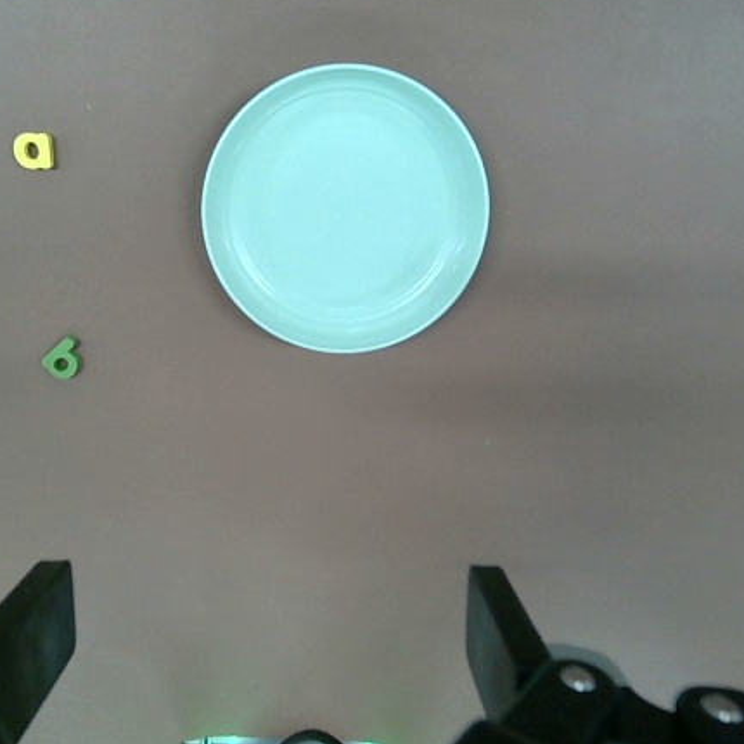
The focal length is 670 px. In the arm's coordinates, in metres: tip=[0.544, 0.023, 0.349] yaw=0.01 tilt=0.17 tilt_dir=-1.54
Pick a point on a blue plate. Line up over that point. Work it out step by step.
Blue plate: at (345, 199)
Going straight down, the gripper lands at: (299, 283)
Offset right in the picture ≈ 0.034 m
Offset up in the picture ≈ 0.061 m
Picture right, in the arm's axes = (cos(yaw), sin(yaw)) = (cos(0.01), sin(0.01)) = (1.000, 0.010)
Picture up, in the arm's axes = (-sin(yaw), cos(yaw)) = (-0.010, 1.000)
Move = offset right × picture right + offset up × picture up = 0.034 × (1.000, 0.010) + 0.061 × (-0.010, 1.000) = (0.033, 0.061) m
Goal = tip + move = (0.544, 0.023) + (0.033, 0.061) = (0.577, 0.084) m
Length of the move = √(0.033² + 0.061²) = 0.069 m
Lined up to begin with (within 0.02 m)? 0.069 ≥ 0.02, so no
